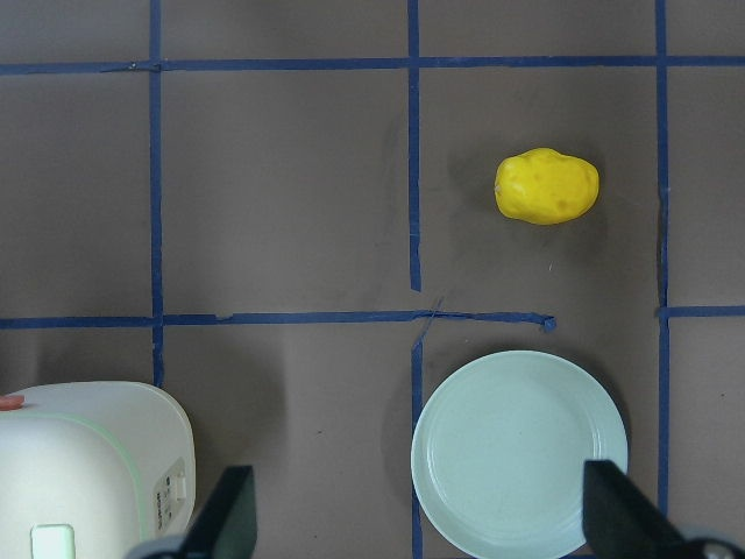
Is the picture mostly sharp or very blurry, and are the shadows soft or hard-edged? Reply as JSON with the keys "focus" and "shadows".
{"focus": "mostly sharp", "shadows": "soft"}
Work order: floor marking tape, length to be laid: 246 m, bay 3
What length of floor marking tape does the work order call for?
246 m
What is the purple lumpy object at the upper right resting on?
It's yellow, not purple; it rests on the taped grey-brown surface.
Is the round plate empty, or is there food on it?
Empty
How far is the point at x=93, y=466 from the end of the gripper fingers, in centimeters? Roughly is fine. Leave out the unit.
27
